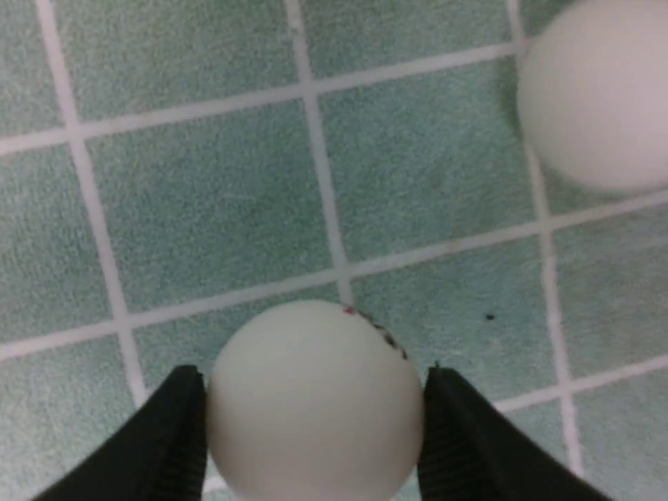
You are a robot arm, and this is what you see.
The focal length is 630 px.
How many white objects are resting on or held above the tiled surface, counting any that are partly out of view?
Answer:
There are two white objects.
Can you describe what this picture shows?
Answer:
A dark gripper holds a rounded white object with some dark reddish marks near its top edge, over a green tiled surface with pale lines, and another rounded white object sits at the upper right.
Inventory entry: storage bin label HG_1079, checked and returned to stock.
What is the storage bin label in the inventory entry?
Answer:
HG_1079
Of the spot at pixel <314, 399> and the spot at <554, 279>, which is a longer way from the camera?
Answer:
the spot at <554, 279>
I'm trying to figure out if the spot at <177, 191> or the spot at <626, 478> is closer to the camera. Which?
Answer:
the spot at <177, 191>
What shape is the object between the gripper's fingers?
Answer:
It looks round.
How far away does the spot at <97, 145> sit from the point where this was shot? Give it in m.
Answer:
about 0.128 m
